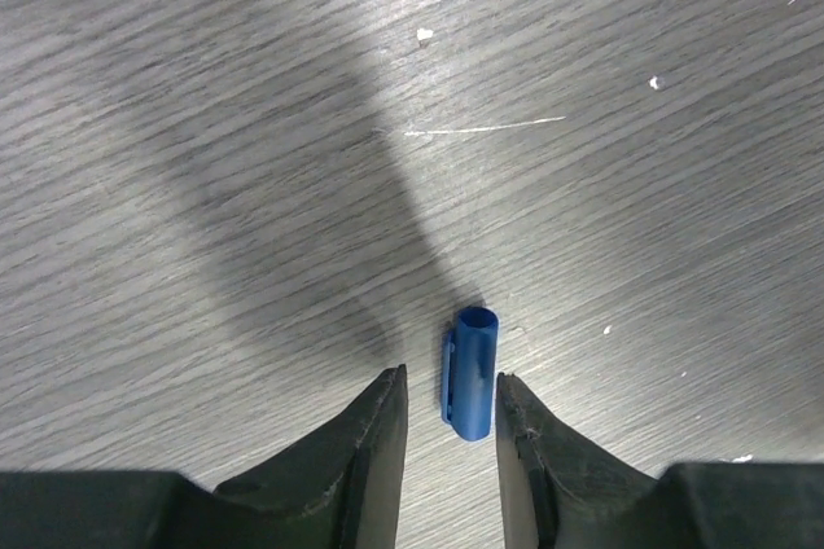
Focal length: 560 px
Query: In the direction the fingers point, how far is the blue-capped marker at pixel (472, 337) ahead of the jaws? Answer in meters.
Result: 0.008 m
